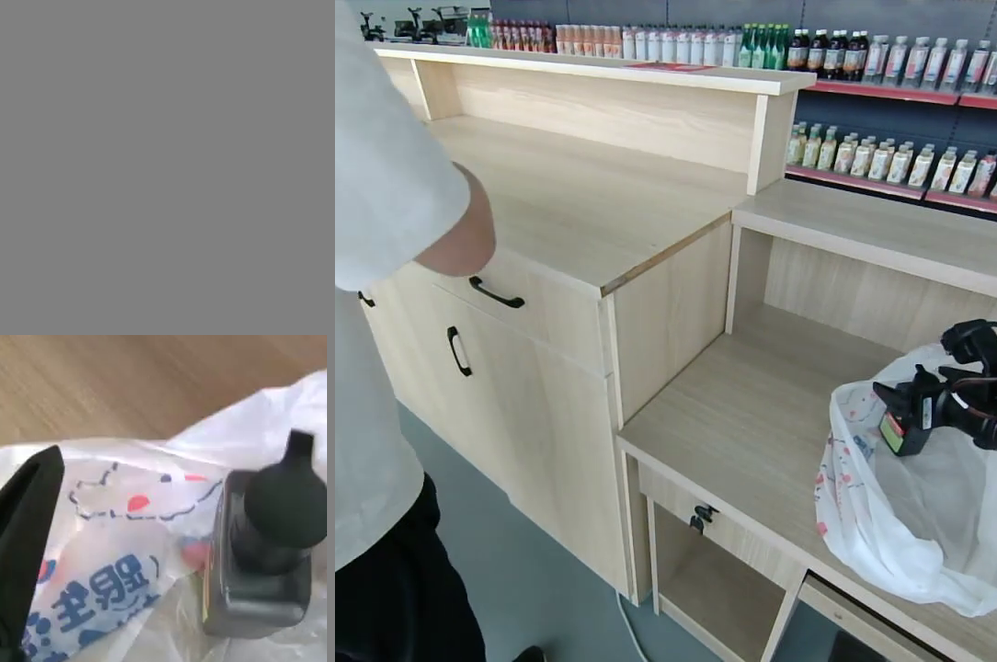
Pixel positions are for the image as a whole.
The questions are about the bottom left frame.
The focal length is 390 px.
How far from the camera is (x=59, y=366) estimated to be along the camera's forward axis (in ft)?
1.069

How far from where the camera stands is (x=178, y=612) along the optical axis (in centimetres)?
23.9

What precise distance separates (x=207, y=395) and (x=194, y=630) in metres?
0.180

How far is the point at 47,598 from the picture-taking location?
232 millimetres

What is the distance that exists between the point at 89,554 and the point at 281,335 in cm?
25.7

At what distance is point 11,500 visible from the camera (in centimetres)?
9.6

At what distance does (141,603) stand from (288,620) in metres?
0.104

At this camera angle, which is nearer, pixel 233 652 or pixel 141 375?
pixel 233 652

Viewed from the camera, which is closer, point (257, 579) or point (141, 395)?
point (257, 579)

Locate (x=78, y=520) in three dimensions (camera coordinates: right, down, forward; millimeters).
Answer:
(-45, 12, 215)

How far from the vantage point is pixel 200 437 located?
179 mm

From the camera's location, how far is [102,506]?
221mm

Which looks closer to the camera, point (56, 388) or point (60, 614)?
point (60, 614)

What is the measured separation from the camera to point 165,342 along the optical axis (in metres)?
0.337

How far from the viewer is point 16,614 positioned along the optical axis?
88 millimetres

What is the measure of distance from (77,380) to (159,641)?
0.694 feet

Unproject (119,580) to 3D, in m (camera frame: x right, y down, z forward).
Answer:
(-0.026, 0.049, 0.240)
